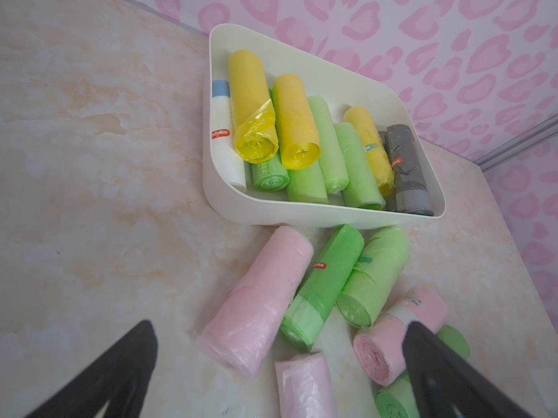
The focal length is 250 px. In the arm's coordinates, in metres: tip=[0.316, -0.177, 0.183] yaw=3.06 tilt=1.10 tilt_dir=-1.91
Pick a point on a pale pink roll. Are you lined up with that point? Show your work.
Pale pink roll: at (235, 340)
Where the gripper would land if lowered vertically: (191, 351)
Offset right in the image: about 0.026 m
Offset up in the image: about 0.007 m
Image right, in the arm's axes = (cos(yaw), sin(yaw)) = (cos(3.06), sin(3.06)) = (-0.997, 0.082)
Image up, in the arm's axes = (-sin(yaw), cos(yaw)) = (-0.082, -0.997)
Move = offset right * image right + offset up * image up = 0.026 * (-0.997, 0.082) + 0.007 * (-0.082, -0.997) = (-0.026, -0.005) m
Target = tip + move = (0.316, -0.177) + (-0.026, -0.005) = (0.290, -0.182) m
Length of the move = sqrt((-0.026)^2 + (-0.005)^2) = 0.026 m
Lined up (within 0.02 m)? 0.026 >= 0.02, so no
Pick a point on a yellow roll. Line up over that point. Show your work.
Yellow roll: at (253, 110)
Where the gripper would land if lowered vertically: (191, 351)
Offset right in the image: about 0.012 m
Offset up in the image: about 0.214 m
Image right, in the arm's axes = (cos(yaw), sin(yaw)) = (cos(3.06), sin(3.06)) = (-0.997, 0.082)
Image up, in the arm's axes = (-sin(yaw), cos(yaw)) = (-0.082, -0.997)
Move = offset right * image right + offset up * image up = 0.012 * (-0.997, 0.082) + 0.214 * (-0.082, -0.997) = (-0.030, -0.212) m
Target = tip + move = (0.316, -0.177) + (-0.030, -0.212) = (0.286, -0.389) m
Length of the move = sqrt((-0.030)^2 + (-0.212)^2) = 0.214 m
Already lined up (within 0.02 m)? 0.214 >= 0.02, so no
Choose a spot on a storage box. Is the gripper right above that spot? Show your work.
Storage box: at (346, 88)
Where the gripper would land if lowered vertically: (191, 351)
Offset right in the image: about 0.191 m
Offset up in the image: about 0.385 m
Image right, in the arm's axes = (cos(yaw), sin(yaw)) = (cos(3.06), sin(3.06)) = (-0.997, 0.082)
Image up, in the arm's axes = (-sin(yaw), cos(yaw)) = (-0.082, -0.997)
Move = offset right * image right + offset up * image up = 0.191 * (-0.997, 0.082) + 0.385 * (-0.082, -0.997) = (-0.222, -0.368) m
Target = tip + move = (0.316, -0.177) + (-0.222, -0.368) = (0.094, -0.545) m
Length of the move = sqrt((-0.222)^2 + (-0.368)^2) = 0.430 m
Lined up (within 0.02 m)? 0.430 >= 0.02, so no
